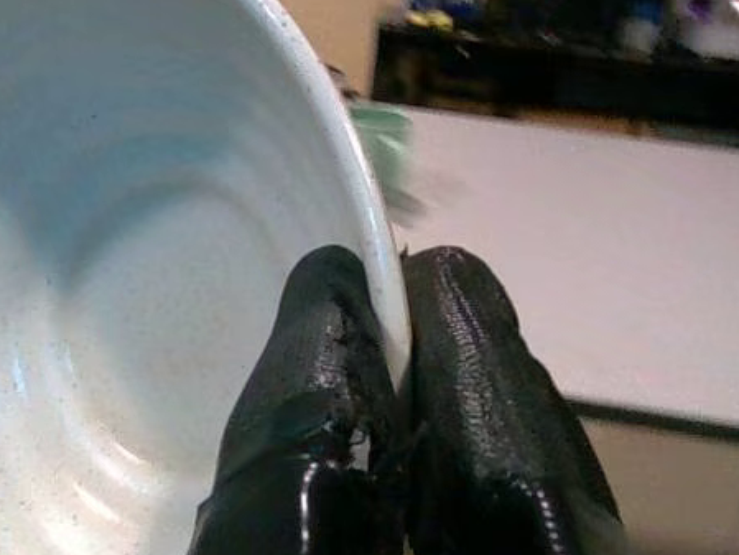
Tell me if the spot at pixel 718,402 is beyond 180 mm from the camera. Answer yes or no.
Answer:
Yes.
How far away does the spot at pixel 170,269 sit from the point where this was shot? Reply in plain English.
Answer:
135 mm.
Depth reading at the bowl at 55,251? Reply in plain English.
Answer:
Its depth is about 145 mm.
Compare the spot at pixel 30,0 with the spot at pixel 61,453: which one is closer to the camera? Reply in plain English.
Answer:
the spot at pixel 30,0
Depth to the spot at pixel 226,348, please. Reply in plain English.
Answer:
About 129 mm.
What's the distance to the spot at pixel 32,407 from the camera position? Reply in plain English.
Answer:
Looks like 146 mm.
